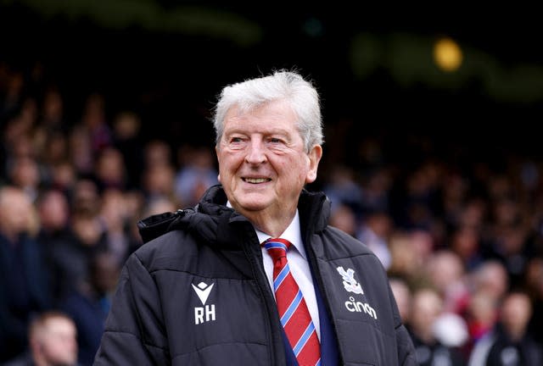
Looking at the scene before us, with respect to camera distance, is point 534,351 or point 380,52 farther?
point 380,52

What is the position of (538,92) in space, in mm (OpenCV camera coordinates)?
(4658, -1577, 36219)

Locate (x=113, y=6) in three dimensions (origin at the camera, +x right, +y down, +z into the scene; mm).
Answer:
(-2113, -2362, 27703)

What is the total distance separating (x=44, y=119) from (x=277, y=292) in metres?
13.2

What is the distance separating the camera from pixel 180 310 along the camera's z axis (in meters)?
5.64

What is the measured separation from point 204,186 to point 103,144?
118 cm

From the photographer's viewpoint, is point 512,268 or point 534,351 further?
point 512,268

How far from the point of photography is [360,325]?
19.6 ft

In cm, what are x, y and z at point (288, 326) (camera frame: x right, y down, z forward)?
(5, 40, 581)

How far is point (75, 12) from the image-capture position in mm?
26000

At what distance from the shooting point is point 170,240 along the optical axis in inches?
235

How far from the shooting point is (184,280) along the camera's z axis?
5750 millimetres

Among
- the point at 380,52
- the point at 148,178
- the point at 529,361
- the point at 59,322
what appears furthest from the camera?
the point at 380,52

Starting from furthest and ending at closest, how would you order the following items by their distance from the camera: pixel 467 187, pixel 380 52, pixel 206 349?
1. pixel 380 52
2. pixel 467 187
3. pixel 206 349

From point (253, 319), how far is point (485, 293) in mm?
12100

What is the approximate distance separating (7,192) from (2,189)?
0.18 metres

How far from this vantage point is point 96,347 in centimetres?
1377

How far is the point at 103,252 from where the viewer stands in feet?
48.2

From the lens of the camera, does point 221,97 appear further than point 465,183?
No

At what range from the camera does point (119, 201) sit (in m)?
17.0

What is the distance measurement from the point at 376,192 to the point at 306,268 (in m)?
17.8

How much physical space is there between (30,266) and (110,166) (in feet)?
13.5

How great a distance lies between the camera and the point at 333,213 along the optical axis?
789 inches
